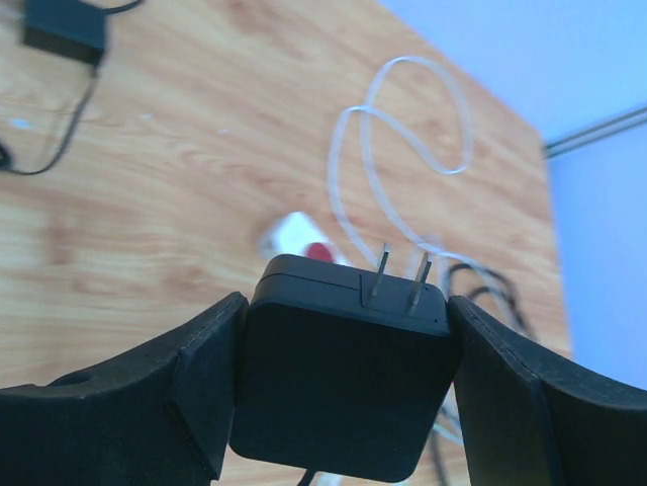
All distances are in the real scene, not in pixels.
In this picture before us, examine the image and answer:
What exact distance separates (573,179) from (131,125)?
2.828 ft

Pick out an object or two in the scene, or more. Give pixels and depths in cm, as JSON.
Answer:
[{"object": "white power strip", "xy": [297, 234], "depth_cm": 37.8}, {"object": "black square plug adapter", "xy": [342, 379], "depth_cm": 12.4}]

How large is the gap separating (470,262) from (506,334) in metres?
0.512

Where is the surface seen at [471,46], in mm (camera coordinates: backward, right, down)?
(-668, 232, -308)

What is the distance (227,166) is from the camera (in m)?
0.384

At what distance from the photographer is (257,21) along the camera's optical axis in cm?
44.6

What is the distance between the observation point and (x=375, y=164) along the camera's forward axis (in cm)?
51.1

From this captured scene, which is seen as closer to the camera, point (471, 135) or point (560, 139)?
point (471, 135)

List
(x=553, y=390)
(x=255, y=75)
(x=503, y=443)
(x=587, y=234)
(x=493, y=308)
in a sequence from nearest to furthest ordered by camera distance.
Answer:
(x=553, y=390)
(x=503, y=443)
(x=255, y=75)
(x=493, y=308)
(x=587, y=234)

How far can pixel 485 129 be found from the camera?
2.349ft

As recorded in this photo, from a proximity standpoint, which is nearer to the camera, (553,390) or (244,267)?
(553,390)

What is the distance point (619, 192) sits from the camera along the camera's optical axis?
2.643 ft

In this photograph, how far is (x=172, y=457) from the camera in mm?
85

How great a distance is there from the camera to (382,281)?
0.431 feet

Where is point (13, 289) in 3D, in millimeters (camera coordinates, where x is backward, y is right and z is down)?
(-271, -185, 28)

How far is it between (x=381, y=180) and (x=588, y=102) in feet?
1.769

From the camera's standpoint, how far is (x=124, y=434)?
2.65 inches

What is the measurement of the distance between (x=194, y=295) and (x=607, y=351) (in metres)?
0.768
